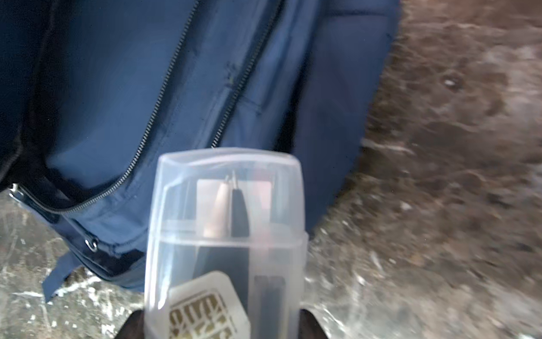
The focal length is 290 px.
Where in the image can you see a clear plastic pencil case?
[227, 250]

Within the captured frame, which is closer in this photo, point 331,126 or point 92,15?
point 331,126

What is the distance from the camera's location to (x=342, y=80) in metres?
0.139

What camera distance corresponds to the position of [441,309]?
0.530 feet

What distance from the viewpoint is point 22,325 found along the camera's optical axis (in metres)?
0.339

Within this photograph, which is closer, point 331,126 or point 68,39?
point 331,126

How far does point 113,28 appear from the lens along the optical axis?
157 mm

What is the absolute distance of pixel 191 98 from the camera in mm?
143

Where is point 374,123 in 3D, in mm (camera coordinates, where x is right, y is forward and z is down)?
(56, 178, -25)

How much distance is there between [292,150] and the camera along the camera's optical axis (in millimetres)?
137

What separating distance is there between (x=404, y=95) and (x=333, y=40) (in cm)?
5.9

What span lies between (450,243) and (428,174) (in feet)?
0.107

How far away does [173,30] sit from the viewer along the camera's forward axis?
14.2 cm

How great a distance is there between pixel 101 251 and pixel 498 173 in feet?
0.756

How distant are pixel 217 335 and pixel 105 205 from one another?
0.125 meters

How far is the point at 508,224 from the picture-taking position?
154 millimetres

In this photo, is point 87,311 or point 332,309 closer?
point 332,309

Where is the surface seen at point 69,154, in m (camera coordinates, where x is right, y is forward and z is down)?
(-0.133, 0.170, -0.009)
